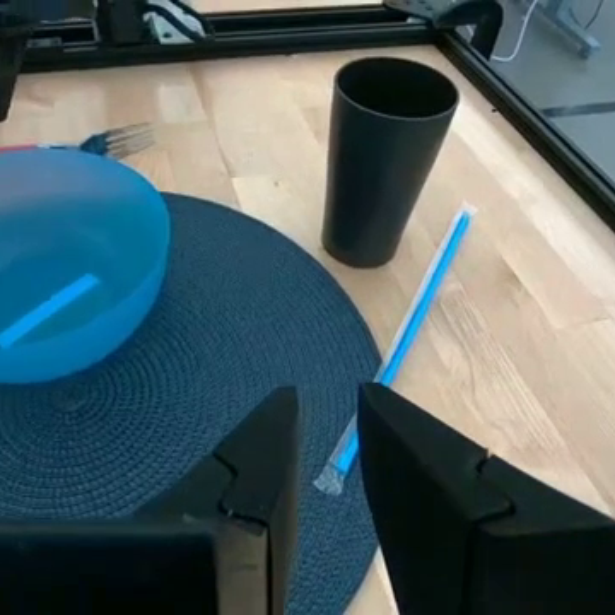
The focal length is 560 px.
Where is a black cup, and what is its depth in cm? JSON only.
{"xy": [374, 146], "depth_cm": 33.0}
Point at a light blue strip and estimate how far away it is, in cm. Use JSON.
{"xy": [67, 296], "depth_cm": 37.5}
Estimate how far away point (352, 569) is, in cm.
27.2
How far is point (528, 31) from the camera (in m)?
2.71
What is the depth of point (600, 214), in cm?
46.9
